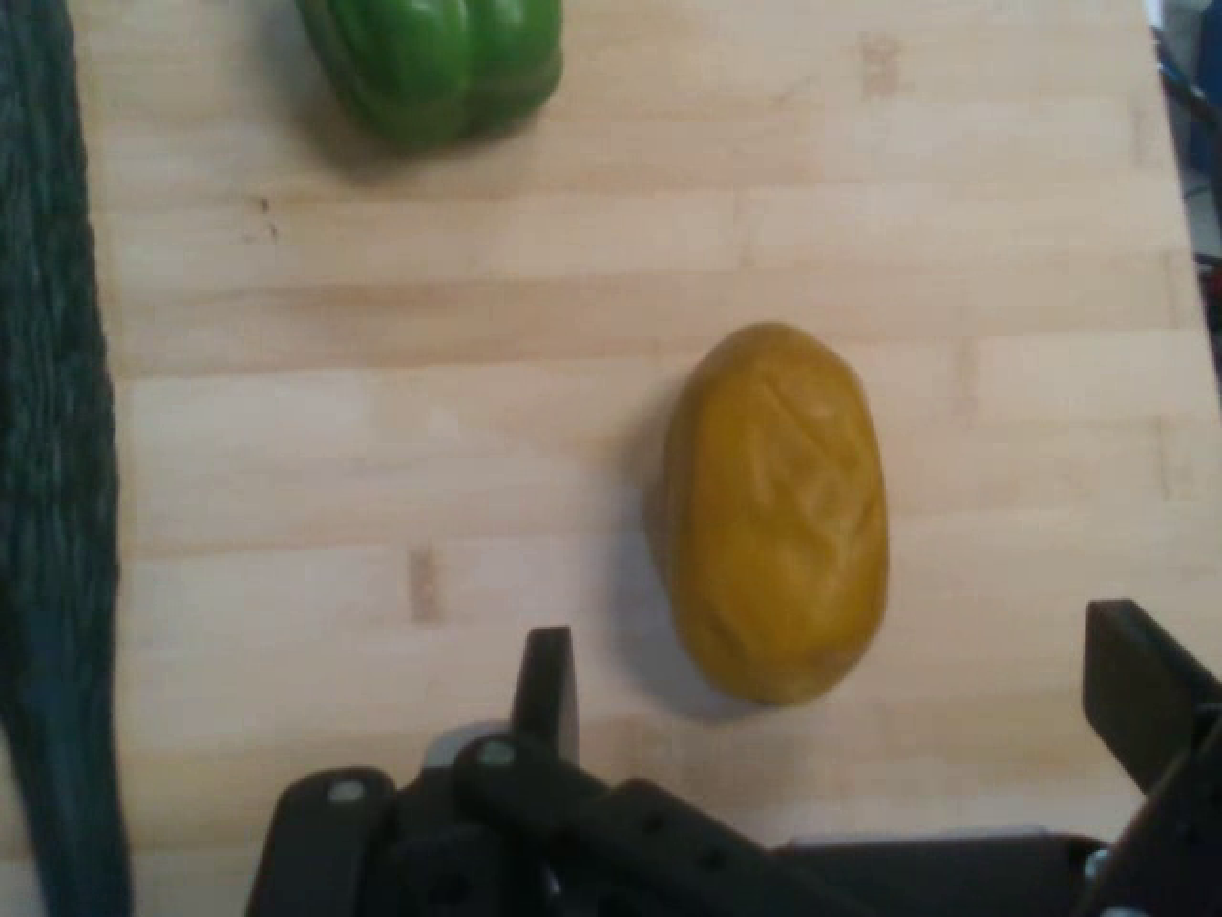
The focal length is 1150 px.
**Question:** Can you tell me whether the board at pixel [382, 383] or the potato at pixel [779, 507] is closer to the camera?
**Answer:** the potato

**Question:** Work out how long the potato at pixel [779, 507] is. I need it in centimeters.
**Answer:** about 9.1 centimeters

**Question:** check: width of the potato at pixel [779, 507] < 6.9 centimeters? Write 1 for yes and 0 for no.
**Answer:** 1

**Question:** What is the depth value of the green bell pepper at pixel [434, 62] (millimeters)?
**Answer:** about 283 millimeters

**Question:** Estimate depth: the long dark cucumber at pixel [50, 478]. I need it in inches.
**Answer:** about 11.2 inches

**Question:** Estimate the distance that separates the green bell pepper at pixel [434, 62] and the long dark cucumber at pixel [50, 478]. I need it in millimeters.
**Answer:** about 138 millimeters

